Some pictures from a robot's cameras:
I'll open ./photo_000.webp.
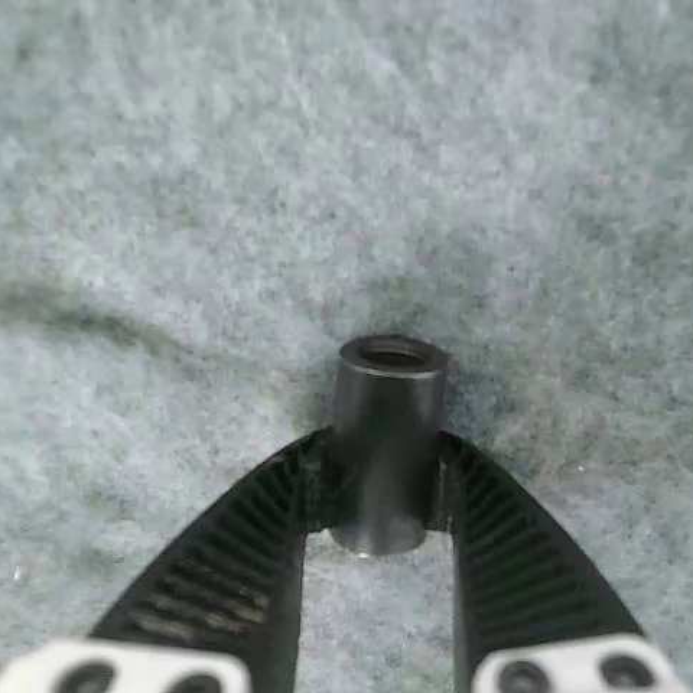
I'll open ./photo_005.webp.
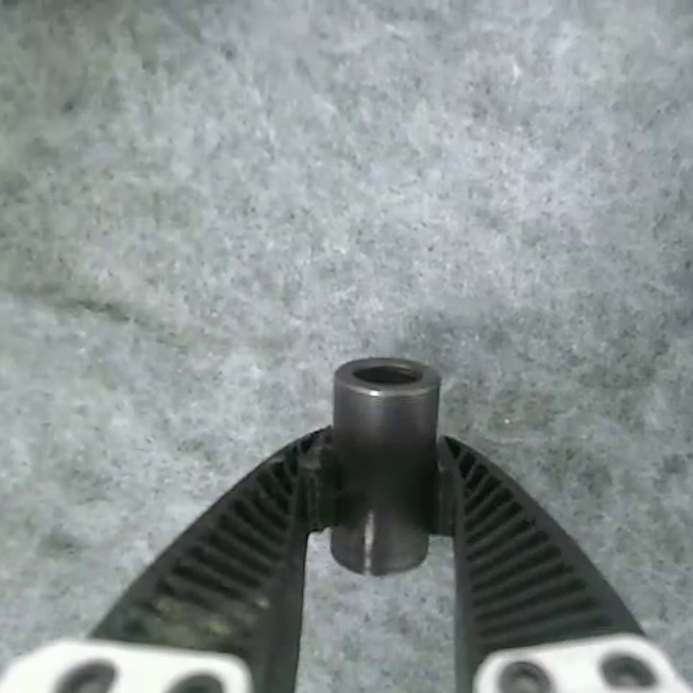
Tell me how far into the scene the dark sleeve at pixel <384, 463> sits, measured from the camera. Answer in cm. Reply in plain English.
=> Estimated at 11.6 cm.
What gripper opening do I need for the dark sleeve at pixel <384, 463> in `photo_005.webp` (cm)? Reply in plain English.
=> Around 1.8 cm, I'd say.
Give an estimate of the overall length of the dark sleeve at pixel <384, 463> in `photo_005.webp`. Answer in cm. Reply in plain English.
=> I'd guess 4.0 cm.
